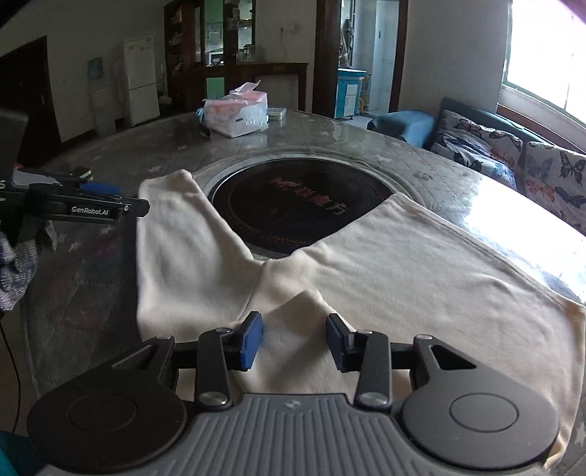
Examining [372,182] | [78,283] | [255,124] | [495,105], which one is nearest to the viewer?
[78,283]

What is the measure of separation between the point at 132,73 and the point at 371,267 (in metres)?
4.329

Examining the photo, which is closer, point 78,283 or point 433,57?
point 78,283

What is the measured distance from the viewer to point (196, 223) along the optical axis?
0.257 metres

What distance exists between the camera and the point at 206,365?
71 millimetres

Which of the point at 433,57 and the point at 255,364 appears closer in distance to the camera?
the point at 255,364

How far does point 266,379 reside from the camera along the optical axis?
139 mm

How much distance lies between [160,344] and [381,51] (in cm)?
474.2

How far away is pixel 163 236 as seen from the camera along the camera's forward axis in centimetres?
24.1

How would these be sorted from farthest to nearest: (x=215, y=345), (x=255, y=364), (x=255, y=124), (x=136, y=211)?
(x=255, y=124)
(x=136, y=211)
(x=255, y=364)
(x=215, y=345)

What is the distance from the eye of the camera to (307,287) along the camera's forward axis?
19.5 cm

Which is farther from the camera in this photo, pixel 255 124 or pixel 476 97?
pixel 476 97

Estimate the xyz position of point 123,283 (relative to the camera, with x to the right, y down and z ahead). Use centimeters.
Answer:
(-14.5, 2.4, 20.1)

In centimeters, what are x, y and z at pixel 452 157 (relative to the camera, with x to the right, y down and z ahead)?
(92.8, -56.8, 131.6)

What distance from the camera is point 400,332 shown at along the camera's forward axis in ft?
0.559

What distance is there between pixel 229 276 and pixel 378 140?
0.451m

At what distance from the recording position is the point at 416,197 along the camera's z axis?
328mm

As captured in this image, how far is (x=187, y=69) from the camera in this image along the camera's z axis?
3244mm

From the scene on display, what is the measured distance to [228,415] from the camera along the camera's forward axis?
0.052 metres

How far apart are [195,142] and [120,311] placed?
0.391m

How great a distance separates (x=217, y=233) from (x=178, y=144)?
0.337m

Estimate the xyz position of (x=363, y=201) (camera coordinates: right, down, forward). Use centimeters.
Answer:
(8.5, -6.4, 31.6)

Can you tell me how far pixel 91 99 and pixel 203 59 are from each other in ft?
6.263
